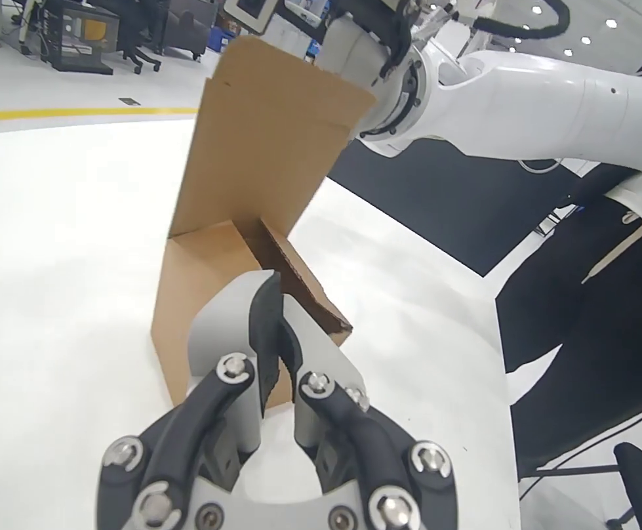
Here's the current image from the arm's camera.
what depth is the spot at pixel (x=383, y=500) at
Approximately 5.9 centimetres.

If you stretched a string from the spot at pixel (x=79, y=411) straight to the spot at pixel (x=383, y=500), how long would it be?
Roughly 17.5 centimetres.

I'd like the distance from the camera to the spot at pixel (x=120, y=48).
Depth: 276.9 centimetres.

